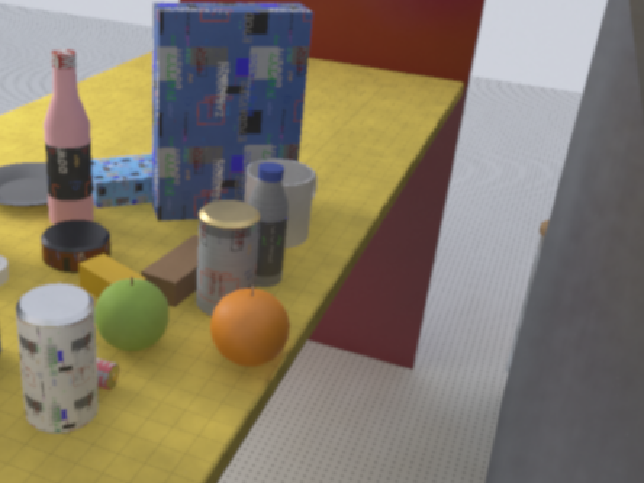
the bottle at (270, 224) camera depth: 90.6 centimeters.
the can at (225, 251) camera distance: 82.6 centimeters.
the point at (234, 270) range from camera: 83.9 centimeters.
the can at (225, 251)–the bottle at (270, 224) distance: 9.5 centimeters.
